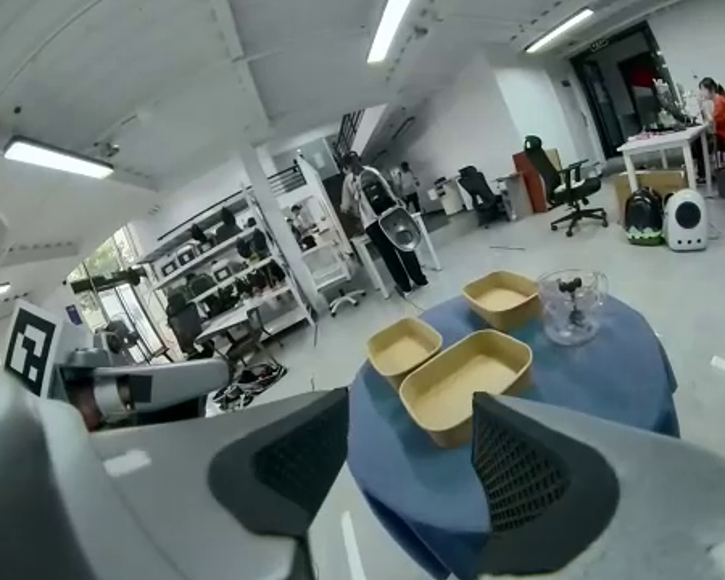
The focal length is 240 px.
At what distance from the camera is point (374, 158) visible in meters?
6.016

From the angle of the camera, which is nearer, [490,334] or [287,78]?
[490,334]

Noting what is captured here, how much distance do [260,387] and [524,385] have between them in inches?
91.13

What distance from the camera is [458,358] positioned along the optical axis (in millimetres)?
337

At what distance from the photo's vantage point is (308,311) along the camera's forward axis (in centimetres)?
341.2

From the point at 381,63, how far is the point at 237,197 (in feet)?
8.439

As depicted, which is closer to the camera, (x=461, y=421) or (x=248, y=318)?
(x=461, y=421)

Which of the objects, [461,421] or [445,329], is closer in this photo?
[461,421]

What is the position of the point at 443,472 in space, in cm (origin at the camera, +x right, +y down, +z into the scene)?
(7.8, 19.6, 21.7)

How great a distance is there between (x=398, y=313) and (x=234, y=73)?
9.740ft

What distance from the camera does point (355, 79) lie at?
9.078 ft

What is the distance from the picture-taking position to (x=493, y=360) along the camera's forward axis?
31.5cm

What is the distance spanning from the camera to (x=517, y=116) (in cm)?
262.9

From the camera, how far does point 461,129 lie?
3.632m

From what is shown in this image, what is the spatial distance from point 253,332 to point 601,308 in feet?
8.744

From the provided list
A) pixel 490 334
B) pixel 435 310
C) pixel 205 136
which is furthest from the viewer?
pixel 205 136

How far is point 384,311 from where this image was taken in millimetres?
2496

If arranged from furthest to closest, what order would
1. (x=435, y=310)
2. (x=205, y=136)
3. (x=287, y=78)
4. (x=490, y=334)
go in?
(x=205, y=136) → (x=287, y=78) → (x=435, y=310) → (x=490, y=334)

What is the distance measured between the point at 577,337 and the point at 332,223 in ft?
18.236

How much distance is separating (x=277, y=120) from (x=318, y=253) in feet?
6.919

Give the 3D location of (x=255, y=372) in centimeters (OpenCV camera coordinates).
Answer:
(-108.2, 82.4, 236.9)

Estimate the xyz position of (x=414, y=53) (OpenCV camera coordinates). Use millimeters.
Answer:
(525, -2988, 2263)

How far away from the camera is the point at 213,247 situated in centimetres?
292.9
